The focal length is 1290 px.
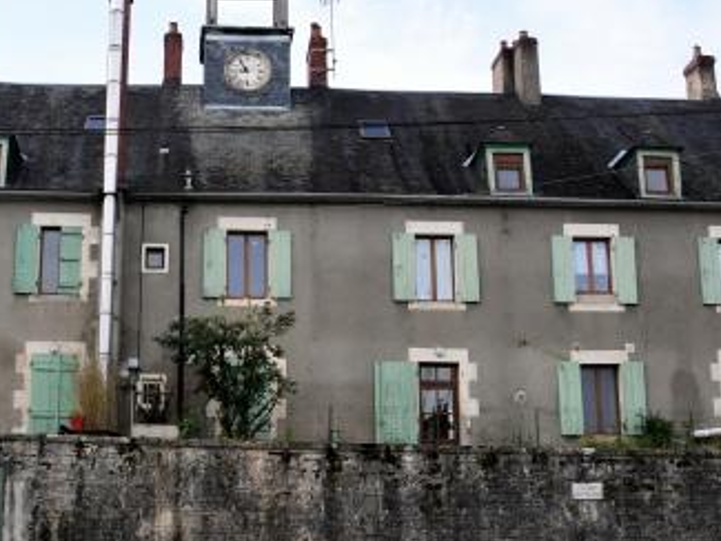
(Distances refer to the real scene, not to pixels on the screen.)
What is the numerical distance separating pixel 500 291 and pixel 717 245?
4275mm

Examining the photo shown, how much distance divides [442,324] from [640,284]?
379 centimetres

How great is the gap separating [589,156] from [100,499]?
495 inches

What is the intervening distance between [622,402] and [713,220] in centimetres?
402

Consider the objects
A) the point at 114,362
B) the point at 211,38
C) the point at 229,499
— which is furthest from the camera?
the point at 211,38

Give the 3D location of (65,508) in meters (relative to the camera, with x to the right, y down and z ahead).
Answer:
(-4.37, 3.54, 18.98)

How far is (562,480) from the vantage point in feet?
65.4

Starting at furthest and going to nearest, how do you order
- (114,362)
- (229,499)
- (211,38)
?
(211,38) > (114,362) > (229,499)

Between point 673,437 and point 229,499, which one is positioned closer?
point 229,499

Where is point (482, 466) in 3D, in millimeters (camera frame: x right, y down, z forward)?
(1795, 2920, 19794)

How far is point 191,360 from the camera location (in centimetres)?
2234

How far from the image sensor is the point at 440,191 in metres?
24.8

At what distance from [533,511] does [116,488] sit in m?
6.20

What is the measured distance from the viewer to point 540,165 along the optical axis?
2585 cm

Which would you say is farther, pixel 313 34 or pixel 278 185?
pixel 313 34

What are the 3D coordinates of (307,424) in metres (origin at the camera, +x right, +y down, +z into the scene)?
(-0.97, 2.75, 23.24)

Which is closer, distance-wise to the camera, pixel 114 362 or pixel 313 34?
pixel 114 362

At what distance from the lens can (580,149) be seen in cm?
2665

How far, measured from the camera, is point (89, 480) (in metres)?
19.1

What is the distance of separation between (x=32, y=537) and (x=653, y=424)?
35.4ft

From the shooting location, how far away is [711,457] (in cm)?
2032

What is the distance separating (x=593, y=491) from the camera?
20.0 meters

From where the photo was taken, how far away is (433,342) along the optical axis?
23.9 m
